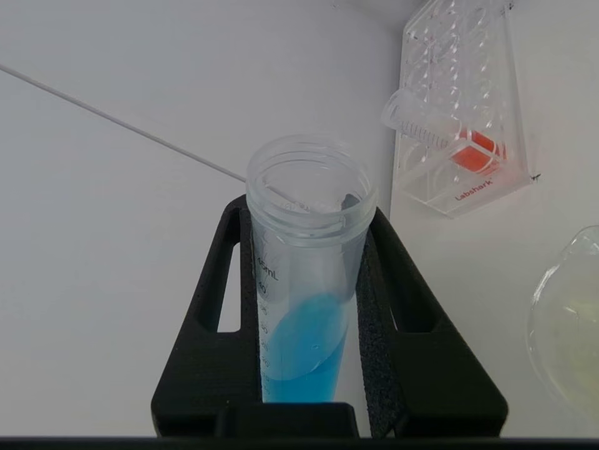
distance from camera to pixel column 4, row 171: 30 cm
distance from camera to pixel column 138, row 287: 33 cm
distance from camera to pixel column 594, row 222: 29 cm
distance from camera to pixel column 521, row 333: 31 cm
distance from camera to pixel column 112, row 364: 30 cm
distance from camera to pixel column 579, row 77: 34 cm
